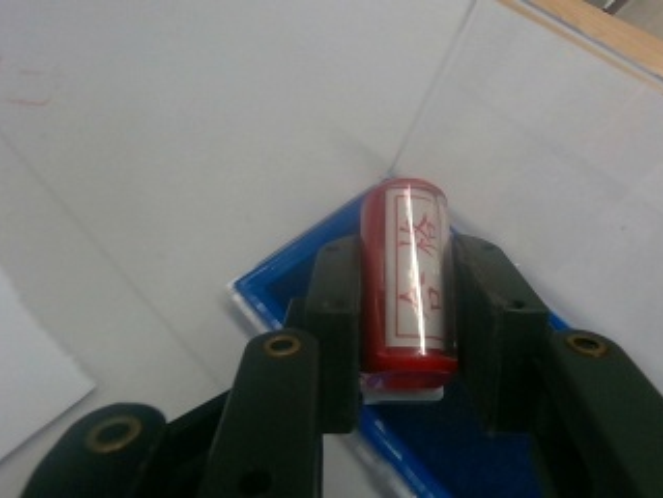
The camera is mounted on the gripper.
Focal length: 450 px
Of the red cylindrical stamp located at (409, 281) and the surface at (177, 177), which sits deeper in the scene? the surface at (177, 177)
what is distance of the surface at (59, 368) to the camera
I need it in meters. 0.166 m
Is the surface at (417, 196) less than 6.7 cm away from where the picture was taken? no
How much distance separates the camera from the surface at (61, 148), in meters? 0.223 m
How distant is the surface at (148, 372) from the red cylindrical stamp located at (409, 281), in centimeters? 11.7 cm
